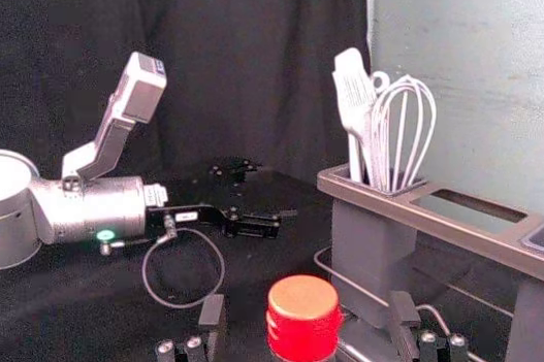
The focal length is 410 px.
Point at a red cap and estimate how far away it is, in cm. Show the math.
Pixel: (304, 316)
Opposite edges: (266, 319), (342, 319)
Apparent size = 342 - 266 = 76 px
True size ≈ 3.0 cm
Depth = focal length * true size / apparent size = 410 * 3.0 / 76 = 16.2 cm
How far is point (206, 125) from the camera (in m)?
0.846
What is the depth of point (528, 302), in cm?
22.9
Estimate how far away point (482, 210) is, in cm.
29.1
